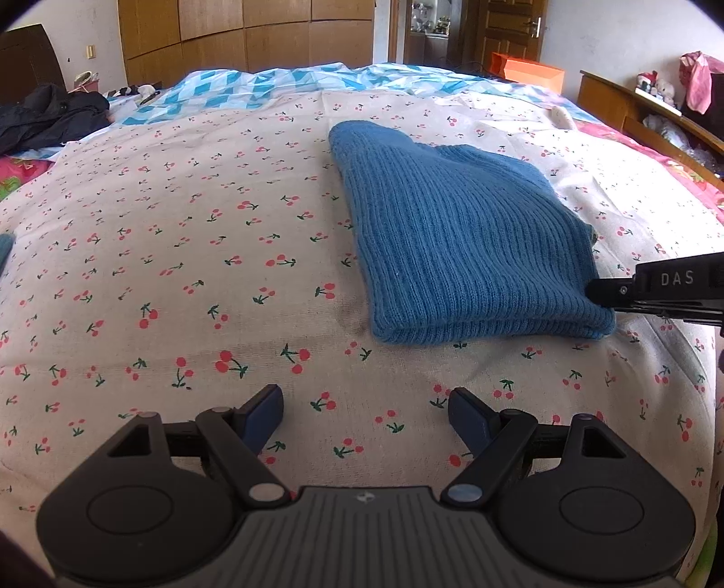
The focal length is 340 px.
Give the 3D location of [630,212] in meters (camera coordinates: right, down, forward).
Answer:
(0.294, -0.111, 0.274)

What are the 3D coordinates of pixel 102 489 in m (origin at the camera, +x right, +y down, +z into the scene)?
(-0.055, 0.037, 0.047)

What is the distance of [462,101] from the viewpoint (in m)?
0.547

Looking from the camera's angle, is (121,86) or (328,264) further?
(121,86)

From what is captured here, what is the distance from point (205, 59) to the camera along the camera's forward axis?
1.520 meters

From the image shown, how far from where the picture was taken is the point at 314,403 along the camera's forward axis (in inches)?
5.96

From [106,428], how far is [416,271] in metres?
0.176

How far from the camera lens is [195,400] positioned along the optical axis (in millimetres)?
148

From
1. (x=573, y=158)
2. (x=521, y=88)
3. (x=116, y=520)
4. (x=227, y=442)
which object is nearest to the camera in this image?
(x=116, y=520)

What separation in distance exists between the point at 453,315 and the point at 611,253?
0.201m

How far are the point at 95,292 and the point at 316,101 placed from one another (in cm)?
41.9

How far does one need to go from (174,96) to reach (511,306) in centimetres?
115.5

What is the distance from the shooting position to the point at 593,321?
0.164 m

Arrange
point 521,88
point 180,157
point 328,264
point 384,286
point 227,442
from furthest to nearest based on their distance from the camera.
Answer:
point 521,88, point 180,157, point 328,264, point 384,286, point 227,442

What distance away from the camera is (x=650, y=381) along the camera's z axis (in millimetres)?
152

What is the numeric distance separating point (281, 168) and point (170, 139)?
255 millimetres

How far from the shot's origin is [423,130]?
39.8cm

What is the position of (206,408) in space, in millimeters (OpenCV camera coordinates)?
(-77, 46, 146)

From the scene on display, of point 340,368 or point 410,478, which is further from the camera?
point 340,368

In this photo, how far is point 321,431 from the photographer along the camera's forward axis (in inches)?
5.54

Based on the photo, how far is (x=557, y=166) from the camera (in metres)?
0.321

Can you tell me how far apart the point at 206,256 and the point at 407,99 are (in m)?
0.395

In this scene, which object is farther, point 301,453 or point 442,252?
point 442,252
